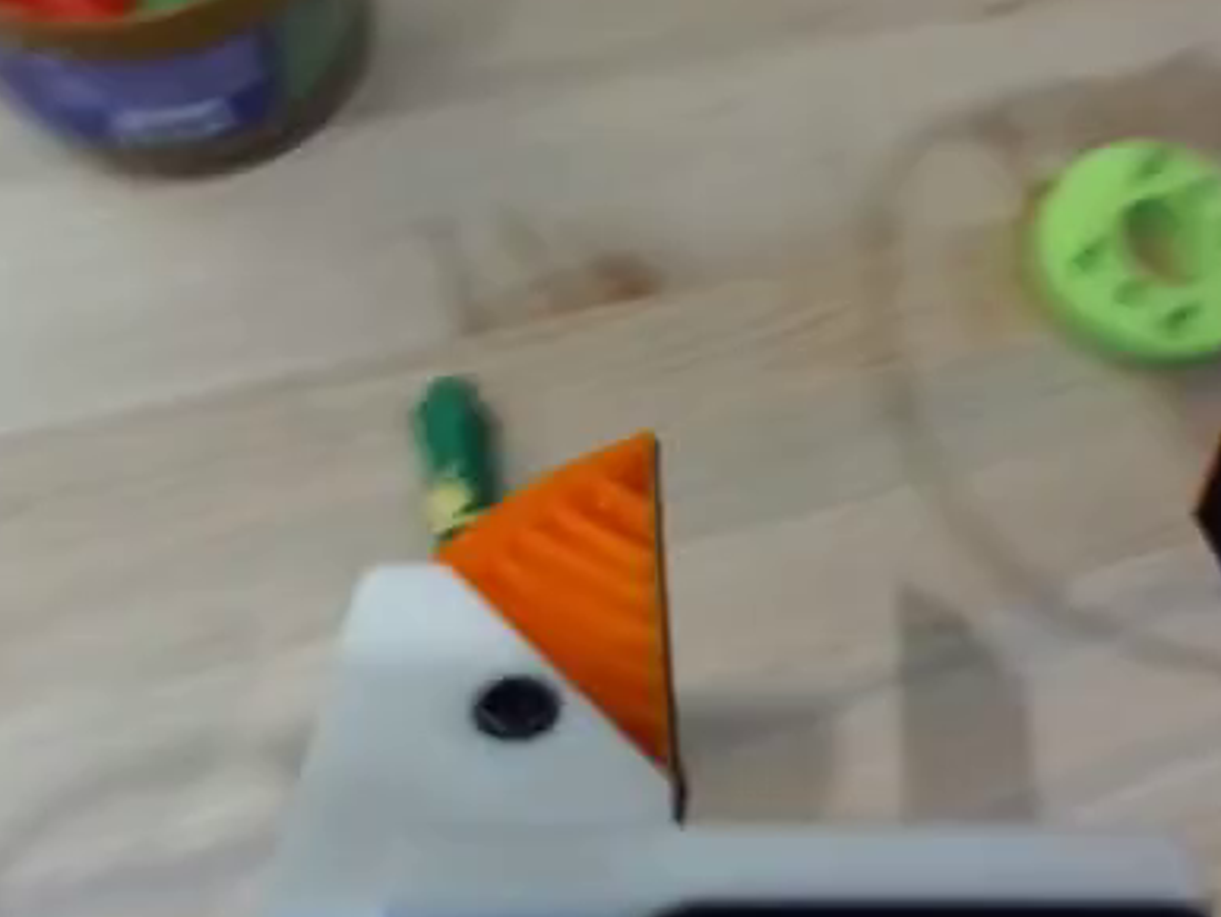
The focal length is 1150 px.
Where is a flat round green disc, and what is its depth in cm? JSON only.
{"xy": [1156, 248], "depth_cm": 44.4}
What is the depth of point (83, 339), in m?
0.383
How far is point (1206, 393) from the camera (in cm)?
43.0
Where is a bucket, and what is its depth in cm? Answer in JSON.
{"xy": [143, 90], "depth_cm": 34.4}
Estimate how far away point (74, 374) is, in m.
0.379
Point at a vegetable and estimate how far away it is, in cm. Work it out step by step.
Pixel: (447, 453)
Endpoints: (419, 462), (497, 446)
Size in pixels = sqrt((497 - 419)**2 + (462 - 446)**2) = 80 px
True size ~ 2.5 cm
Depth = focal length * true size / size in pixels = 1150 * 2.5 / 80 = 35.9 cm
